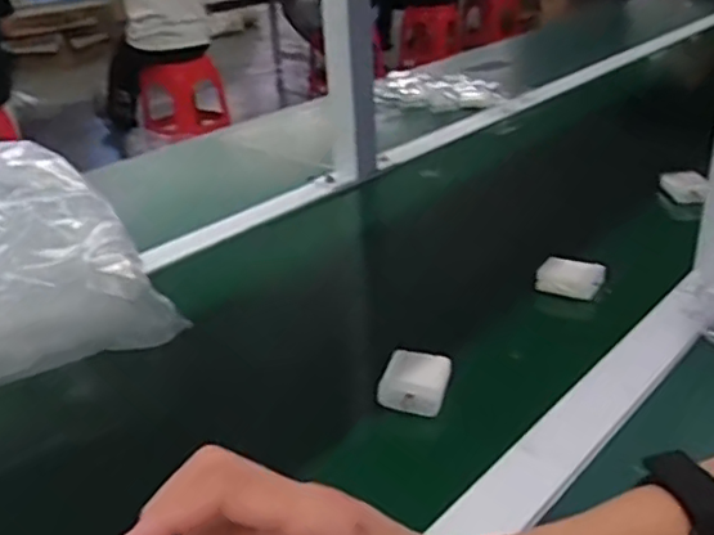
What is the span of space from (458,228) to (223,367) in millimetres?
385

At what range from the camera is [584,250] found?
0.87m

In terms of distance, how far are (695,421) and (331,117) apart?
560 mm

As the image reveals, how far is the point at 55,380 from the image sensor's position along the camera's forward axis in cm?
62.0

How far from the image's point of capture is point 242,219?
84.7 cm

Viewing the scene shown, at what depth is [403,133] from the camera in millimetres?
1164

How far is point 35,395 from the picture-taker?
61.3cm

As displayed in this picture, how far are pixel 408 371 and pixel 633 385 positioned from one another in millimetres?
209

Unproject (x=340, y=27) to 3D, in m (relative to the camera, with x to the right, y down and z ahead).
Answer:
(-0.018, -0.262, 0.811)

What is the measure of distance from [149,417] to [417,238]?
0.40 meters

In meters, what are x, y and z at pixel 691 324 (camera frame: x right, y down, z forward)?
(0.256, 0.044, 0.569)

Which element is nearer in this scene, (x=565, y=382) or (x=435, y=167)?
(x=565, y=382)

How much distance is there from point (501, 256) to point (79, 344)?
1.770 feet

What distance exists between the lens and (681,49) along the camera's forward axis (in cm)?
184.3

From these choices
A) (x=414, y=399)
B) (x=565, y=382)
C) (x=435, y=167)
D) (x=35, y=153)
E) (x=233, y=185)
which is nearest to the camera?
(x=414, y=399)

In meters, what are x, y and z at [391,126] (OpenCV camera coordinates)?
(0.055, -0.223, 1.173)

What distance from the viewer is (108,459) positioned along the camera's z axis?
658mm

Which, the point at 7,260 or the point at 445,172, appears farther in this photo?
the point at 445,172

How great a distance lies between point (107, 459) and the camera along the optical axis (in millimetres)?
658

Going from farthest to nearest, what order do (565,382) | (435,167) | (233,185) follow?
(233,185), (435,167), (565,382)

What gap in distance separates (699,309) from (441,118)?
0.64 meters

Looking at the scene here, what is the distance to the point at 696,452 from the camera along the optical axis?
523 millimetres

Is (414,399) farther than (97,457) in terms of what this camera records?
No
